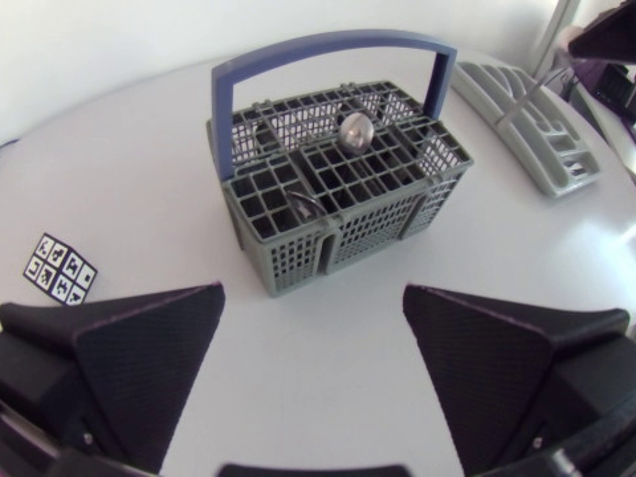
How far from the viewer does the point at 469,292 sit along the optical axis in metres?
0.32

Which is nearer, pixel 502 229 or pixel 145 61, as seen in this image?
pixel 502 229

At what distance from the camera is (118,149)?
0.38m

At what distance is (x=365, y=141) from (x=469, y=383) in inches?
7.89

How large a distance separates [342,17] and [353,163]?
0.56 metres

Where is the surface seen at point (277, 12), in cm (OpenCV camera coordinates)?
(-8.5, -47.8, 50.4)

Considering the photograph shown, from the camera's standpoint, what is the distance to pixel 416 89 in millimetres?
520

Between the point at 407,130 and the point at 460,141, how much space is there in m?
0.25

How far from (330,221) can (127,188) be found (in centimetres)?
31.0

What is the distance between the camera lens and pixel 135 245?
0.31m

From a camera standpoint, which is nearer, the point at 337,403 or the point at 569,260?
the point at 337,403

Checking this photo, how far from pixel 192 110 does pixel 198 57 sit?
19.4 centimetres

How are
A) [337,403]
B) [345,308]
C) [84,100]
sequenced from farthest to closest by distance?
[84,100] → [345,308] → [337,403]

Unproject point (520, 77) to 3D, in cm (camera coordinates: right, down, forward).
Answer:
(53.1, -40.6, 56.8)

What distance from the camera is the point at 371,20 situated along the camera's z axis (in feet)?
1.97

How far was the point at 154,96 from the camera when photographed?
18.00 inches

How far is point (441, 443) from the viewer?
232 millimetres

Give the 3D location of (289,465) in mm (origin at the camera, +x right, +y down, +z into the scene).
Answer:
(-25, 209, 217)

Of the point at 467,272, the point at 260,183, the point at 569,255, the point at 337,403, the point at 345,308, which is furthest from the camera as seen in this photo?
the point at 569,255

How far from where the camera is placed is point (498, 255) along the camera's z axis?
344 mm

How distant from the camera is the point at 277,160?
0.23m

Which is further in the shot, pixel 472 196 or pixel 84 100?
pixel 84 100

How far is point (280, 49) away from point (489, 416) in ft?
0.65
